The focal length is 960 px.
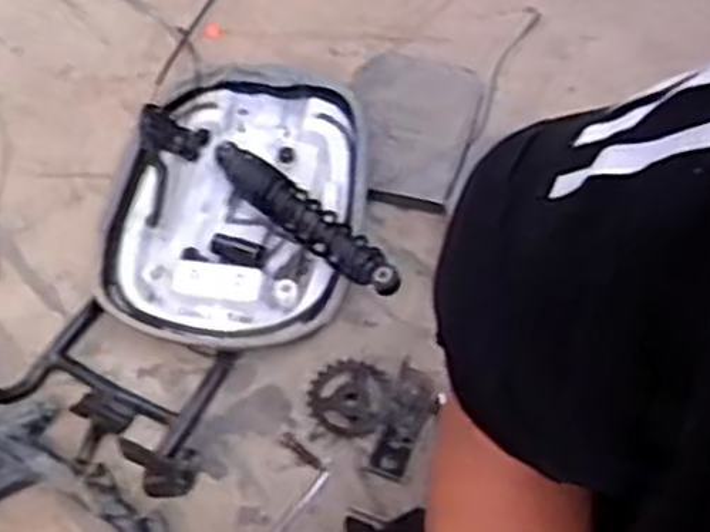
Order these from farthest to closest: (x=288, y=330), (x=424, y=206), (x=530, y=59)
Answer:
1. (x=530, y=59)
2. (x=424, y=206)
3. (x=288, y=330)

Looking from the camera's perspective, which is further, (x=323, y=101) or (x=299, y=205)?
(x=323, y=101)

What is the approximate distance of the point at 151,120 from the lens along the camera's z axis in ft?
3.464

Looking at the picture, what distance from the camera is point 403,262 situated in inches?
41.25

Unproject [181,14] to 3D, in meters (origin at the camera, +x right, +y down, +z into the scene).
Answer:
(-0.225, -0.326, 1.249)

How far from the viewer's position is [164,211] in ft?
3.372

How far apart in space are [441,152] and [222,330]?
320 millimetres

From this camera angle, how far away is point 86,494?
2.920 feet

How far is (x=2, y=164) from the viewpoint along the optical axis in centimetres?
112.2

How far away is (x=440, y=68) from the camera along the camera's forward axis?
111.5cm

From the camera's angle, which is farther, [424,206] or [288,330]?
[424,206]

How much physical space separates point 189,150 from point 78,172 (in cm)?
14.4

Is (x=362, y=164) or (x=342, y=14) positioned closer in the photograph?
(x=362, y=164)

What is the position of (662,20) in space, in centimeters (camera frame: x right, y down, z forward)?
(40.8, -32.6, 125.9)

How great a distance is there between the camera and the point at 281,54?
3.964ft

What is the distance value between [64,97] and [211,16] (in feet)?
0.711

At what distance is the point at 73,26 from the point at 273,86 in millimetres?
303

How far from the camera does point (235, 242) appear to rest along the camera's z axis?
1.013 metres

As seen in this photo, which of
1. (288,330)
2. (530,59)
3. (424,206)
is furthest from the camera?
(530,59)

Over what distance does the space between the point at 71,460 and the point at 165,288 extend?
0.639ft

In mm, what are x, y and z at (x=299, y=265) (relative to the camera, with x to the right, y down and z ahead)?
(-58, -1, 1003)

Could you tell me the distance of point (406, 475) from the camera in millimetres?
922

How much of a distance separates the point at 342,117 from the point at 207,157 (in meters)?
0.160
